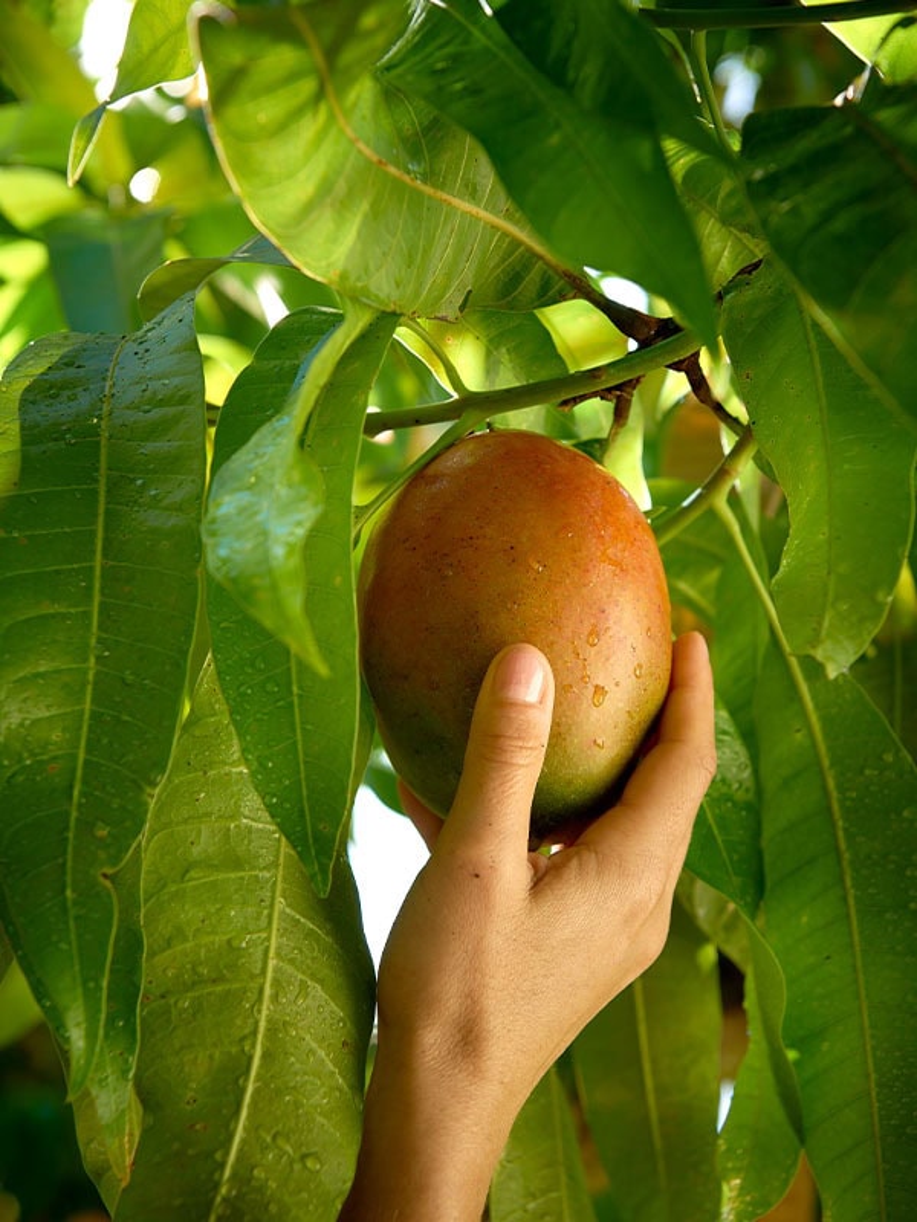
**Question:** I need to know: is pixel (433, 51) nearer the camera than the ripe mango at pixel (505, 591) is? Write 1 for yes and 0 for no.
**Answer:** 1

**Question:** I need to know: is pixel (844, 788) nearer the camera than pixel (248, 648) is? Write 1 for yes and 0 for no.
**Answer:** 0

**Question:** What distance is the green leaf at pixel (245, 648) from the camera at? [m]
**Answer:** 0.514 m.

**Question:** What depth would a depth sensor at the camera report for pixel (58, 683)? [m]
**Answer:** 0.500 m.

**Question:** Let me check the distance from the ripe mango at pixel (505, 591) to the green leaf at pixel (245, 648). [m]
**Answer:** 0.078 m.

